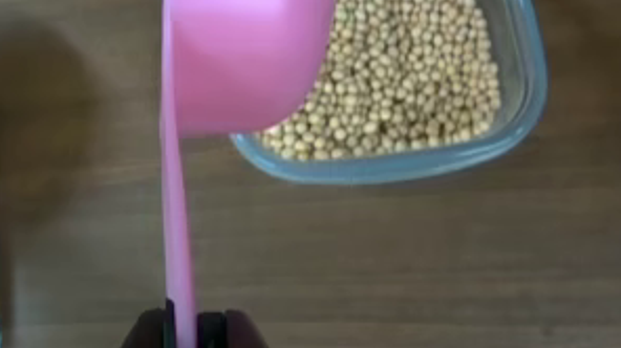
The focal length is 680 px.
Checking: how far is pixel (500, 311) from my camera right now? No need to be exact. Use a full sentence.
From the lens, pixel (500, 311) is about 16 in away.
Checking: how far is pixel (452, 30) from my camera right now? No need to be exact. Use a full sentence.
From the lens, pixel (452, 30) is about 15 in away.
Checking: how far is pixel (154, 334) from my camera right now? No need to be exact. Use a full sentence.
From the lens, pixel (154, 334) is about 3 in away.
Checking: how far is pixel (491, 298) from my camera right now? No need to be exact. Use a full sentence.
From the lens, pixel (491, 298) is about 16 in away.
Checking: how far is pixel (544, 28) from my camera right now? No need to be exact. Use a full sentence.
From the lens, pixel (544, 28) is about 17 in away.
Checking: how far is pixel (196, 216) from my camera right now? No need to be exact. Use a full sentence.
From the lens, pixel (196, 216) is about 16 in away.
